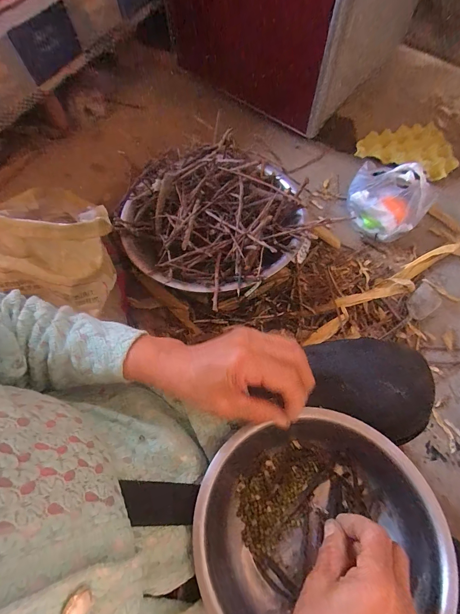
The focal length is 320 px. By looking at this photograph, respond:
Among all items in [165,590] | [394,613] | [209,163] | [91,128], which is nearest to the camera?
[394,613]

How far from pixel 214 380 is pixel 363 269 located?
0.67 meters

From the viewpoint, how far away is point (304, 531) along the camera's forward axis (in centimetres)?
30.4

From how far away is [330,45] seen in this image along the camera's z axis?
0.73 m

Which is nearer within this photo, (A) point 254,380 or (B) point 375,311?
(A) point 254,380

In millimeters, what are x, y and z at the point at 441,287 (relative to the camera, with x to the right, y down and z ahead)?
(504, -45, 783)

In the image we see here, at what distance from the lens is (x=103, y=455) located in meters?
0.24

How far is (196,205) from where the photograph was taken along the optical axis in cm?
70.0

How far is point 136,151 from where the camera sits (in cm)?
93.2

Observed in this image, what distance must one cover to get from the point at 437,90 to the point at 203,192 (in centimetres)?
77.6

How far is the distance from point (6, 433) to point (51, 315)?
0.487 feet

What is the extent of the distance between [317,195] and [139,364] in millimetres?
765

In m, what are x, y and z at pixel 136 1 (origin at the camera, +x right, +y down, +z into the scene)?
(-0.205, -0.663, 0.730)

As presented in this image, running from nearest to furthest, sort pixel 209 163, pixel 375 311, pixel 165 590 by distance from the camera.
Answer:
pixel 165 590
pixel 209 163
pixel 375 311

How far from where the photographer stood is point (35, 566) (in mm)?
161

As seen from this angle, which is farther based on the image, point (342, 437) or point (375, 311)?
point (375, 311)

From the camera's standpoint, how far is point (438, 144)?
87.4 centimetres

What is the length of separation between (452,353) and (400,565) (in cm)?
64.4

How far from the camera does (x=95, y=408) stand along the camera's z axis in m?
0.31

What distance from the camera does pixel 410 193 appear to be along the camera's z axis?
74.3cm

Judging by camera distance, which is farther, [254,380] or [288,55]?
[288,55]

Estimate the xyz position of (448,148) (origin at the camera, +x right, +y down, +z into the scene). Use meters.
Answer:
(0.568, -0.408, 0.872)

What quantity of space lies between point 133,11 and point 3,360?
2.828 feet
